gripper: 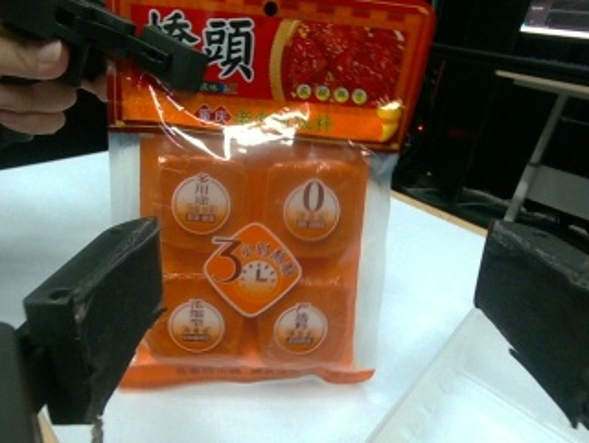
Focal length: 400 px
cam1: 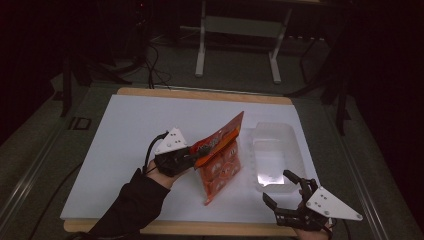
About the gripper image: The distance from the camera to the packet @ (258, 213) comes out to 242 millimeters.
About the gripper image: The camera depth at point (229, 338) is 259 millimeters.
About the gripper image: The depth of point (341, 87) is 240 millimeters.
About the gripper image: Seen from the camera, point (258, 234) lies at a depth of 245 millimeters.
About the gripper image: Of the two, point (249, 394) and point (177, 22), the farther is point (249, 394).
